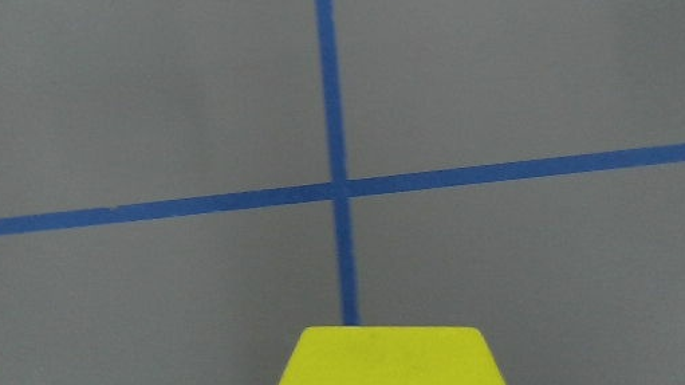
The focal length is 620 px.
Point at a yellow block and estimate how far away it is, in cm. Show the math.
Position in the image: (350, 376)
Endpoints: (282, 378), (502, 378)
Apparent span = 502 − 282 = 220 px
True span ≈ 5.0 cm
Distance = focal length × true span ÷ apparent span = 620 × 5.0 ÷ 220 = 14.1 cm
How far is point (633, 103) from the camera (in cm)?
34.8
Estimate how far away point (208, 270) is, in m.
0.36
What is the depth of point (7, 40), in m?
0.37
